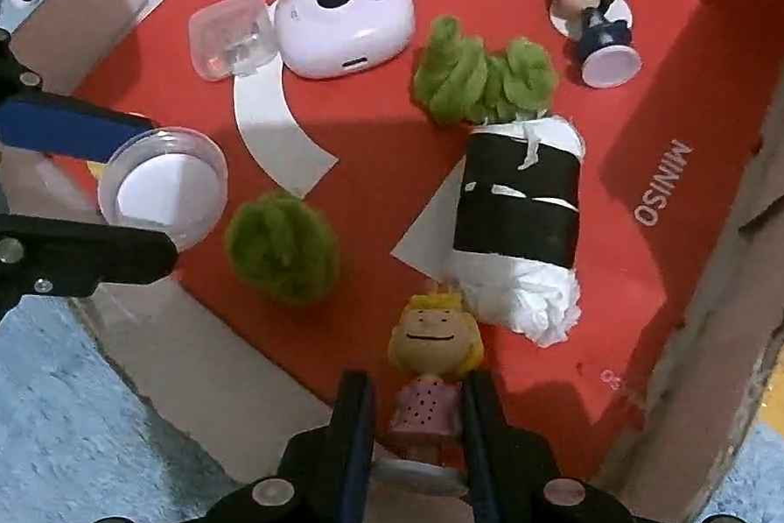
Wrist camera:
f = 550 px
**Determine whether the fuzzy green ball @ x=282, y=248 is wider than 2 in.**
no

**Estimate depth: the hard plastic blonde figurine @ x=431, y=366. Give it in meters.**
About 0.119 m.

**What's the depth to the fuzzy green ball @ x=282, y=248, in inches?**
I'd estimate 5.4 in.

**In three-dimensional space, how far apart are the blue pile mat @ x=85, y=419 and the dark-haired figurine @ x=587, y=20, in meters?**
Estimated: 0.221 m.

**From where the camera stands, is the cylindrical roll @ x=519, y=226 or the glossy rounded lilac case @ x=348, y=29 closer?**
Closer: the cylindrical roll

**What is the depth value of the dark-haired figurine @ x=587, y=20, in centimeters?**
Maybe 16.4 cm.

